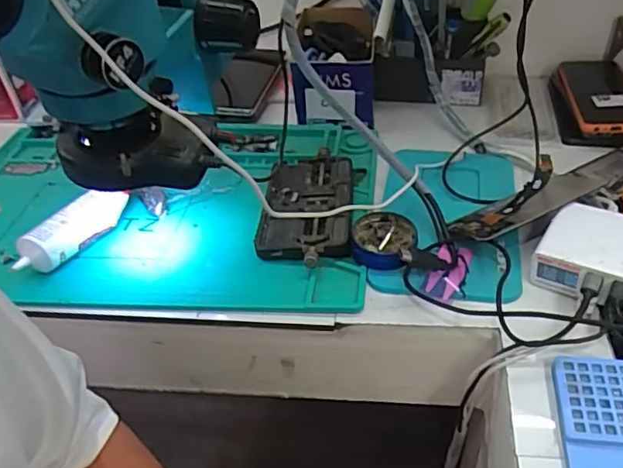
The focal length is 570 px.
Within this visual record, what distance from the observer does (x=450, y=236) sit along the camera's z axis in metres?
0.512

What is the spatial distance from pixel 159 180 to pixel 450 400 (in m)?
0.322

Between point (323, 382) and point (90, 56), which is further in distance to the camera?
point (323, 382)

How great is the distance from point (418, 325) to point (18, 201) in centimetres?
44.9

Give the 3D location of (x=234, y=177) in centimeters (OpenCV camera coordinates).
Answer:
(-7.7, -5.7, 60.2)

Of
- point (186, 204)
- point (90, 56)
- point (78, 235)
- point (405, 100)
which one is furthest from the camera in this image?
point (405, 100)

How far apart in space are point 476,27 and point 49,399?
23.99 inches

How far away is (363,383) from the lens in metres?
0.522

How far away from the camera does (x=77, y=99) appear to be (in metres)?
0.416

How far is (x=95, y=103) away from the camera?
0.423 meters

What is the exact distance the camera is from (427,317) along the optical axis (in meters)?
0.462

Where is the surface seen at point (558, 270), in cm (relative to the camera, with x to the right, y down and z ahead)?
(20.9, 3.1, 45.9)

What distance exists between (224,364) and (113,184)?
186mm

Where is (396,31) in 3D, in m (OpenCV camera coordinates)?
(0.105, -0.246, 0.691)

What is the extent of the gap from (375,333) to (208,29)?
0.995 feet

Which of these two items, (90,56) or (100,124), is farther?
(100,124)

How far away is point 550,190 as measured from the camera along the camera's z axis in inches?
20.31

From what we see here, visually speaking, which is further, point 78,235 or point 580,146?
point 580,146

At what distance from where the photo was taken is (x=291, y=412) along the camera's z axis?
124.9 cm

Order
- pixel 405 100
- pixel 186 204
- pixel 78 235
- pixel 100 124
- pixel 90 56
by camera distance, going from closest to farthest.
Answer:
1. pixel 90 56
2. pixel 100 124
3. pixel 78 235
4. pixel 186 204
5. pixel 405 100

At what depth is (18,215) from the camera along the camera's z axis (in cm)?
64.2

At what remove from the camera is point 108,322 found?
516 mm

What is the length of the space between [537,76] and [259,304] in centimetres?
56.5
